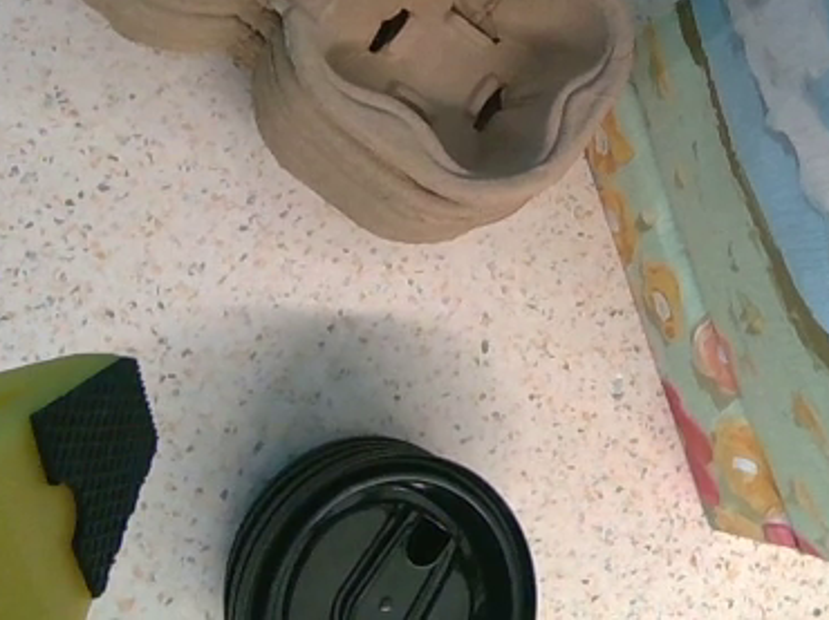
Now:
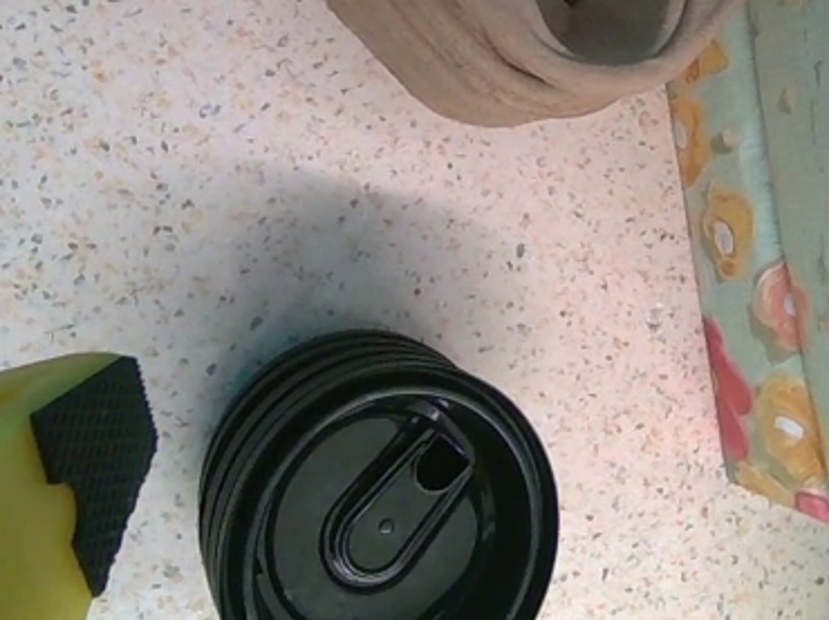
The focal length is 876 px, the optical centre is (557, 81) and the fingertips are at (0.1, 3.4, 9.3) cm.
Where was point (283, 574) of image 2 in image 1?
out of view
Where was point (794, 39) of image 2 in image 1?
[674, 125]
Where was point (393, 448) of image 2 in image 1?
[384, 534]
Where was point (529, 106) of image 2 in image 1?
[450, 221]
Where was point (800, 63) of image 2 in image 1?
[682, 145]
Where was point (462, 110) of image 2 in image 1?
[402, 234]
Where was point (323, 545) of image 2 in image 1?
out of view
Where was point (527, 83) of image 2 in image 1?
[442, 203]
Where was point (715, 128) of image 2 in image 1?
[636, 211]
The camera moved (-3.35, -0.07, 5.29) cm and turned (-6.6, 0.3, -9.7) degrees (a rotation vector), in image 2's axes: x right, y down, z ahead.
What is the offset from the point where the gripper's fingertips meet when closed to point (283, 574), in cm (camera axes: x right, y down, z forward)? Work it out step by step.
Same point in image 1: out of view, so can't triangulate
Estimated depth ≈ 22.8 cm
Right of the camera ≈ -7.2 cm
Down from the camera ≈ 13.0 cm
Offset = (right, down, depth) − fingertips = (-7.2, 13.0, 22.8) − (0.1, 3.4, 9.3) = (-7.3, 9.6, 13.5) cm
Between the fingers? no
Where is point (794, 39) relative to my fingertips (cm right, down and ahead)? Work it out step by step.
Same point in image 1: (674, 125)
Lens distortion: small
Without the rotation = (674, 125) rotated by (6.6, -0.3, 9.7) degrees = (669, 43)
Shift in x = 669 − 794 = -125 px
Pixels from centre = 669 − 557 = 112 px
Depth = (focal length × move right − pixels from centre × move ahead) ÷ shift = (876 × (-3.35) − 112 × 5.29) ÷ (-125) = (-2934.6 − 592.48) ÷ (-125) = -3527.08 ÷ (-125) = 28.2 cm
Right of the camera = (x − centre x) × depth ÷ focal length = (794 − 557) × 28.2 ÷ 876 = 7.6 cm
Down from the camera = (y − centre y) × depth ÷ focal length = (39 − 81) × 28.2 ÷ 876 = -1.4 cm
Offset = (right, down, depth) − fingertips = (7.6, -1.4, 28.2) − (0.1, 3.4, 9.3) = (7.5, -4.8, 18.9) cm
Between the fingers? no
